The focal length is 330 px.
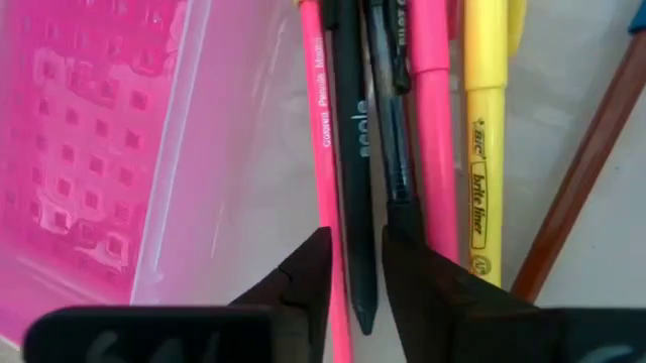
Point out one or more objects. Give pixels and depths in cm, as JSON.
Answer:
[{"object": "dark pen", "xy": [352, 151], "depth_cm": 10.1}]

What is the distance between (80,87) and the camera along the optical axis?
0.439ft

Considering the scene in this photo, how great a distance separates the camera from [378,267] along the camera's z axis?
0.369 ft

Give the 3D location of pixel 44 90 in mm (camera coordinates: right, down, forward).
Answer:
(-119, -39, 138)

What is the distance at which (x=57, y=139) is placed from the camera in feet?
0.462

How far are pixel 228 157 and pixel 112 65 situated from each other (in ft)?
0.204

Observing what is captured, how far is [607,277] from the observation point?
103 millimetres

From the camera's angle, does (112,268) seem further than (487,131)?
Yes

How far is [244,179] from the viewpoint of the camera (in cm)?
12.3

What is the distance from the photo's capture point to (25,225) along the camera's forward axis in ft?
0.498

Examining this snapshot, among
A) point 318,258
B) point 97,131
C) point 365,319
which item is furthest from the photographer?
point 97,131

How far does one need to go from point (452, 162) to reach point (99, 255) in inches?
6.00

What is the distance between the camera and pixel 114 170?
137 millimetres

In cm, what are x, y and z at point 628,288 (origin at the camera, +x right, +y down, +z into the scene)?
(9.6, 3.3, 10.2)

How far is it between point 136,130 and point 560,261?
161 millimetres

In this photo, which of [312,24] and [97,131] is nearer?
[312,24]

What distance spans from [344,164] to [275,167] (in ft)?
0.101

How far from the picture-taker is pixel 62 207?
0.480ft
